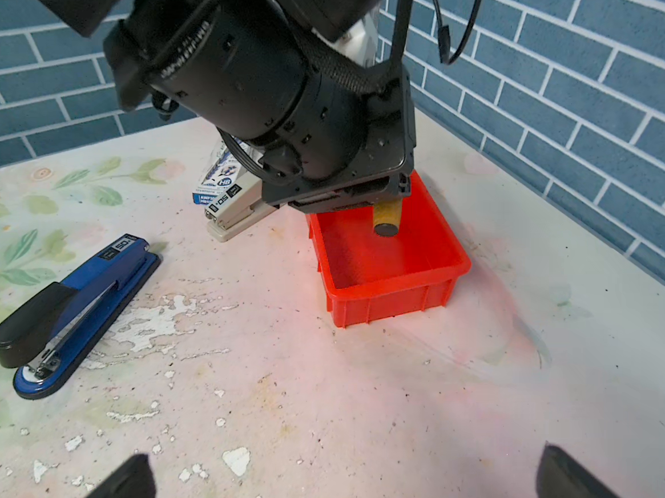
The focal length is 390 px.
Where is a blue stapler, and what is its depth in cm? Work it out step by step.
Pixel: (42, 341)
Edge pixels: (52, 282), (100, 338)
Apparent size = sqrt((100 - 52)**2 + (338 - 282)**2) = 74 px
Actual size ~ 6.1 cm
Depth = focal length * actual size / apparent size = 390 * 6.1 / 74 = 32.1 cm
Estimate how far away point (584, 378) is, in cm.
34.6
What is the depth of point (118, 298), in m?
0.371
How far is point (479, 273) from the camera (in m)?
0.422
